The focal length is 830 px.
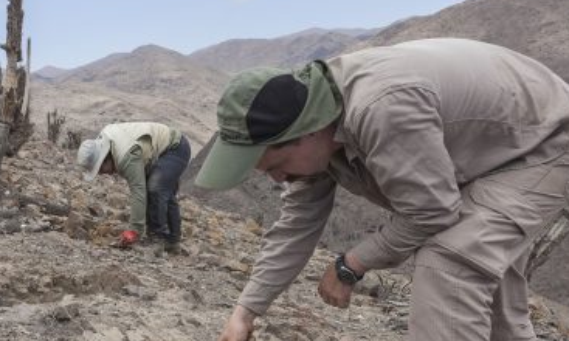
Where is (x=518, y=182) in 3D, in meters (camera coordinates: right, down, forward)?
(0.64, 0.03, 2.36)

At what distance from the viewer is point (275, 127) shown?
2076 mm

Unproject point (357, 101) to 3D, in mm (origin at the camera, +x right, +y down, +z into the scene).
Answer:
(178, -169, 2078)

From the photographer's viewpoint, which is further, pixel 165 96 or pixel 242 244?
pixel 165 96

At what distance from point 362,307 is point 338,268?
11.8 ft

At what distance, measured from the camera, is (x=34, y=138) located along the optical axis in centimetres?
1139

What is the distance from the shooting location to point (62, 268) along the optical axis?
431 cm

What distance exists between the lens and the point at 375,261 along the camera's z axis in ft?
7.74

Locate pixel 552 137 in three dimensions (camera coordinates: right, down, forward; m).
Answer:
(0.75, -0.09, 2.43)

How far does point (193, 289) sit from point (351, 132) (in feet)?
8.98

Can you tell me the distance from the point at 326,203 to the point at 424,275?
49cm

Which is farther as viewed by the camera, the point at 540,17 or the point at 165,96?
the point at 165,96

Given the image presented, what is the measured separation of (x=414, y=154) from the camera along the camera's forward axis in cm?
206

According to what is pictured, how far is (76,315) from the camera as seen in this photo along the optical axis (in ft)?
11.3

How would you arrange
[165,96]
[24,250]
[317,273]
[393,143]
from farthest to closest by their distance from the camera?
[165,96], [317,273], [24,250], [393,143]

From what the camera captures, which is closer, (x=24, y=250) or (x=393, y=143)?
(x=393, y=143)

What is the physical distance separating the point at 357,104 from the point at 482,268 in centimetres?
54

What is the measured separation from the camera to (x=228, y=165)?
2.13 metres

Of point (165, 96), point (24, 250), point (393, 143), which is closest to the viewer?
point (393, 143)

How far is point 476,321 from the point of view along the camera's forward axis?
2.18 m

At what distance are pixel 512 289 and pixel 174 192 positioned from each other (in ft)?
12.2

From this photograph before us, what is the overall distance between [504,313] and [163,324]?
173cm

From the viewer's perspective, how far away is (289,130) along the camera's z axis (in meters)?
2.09
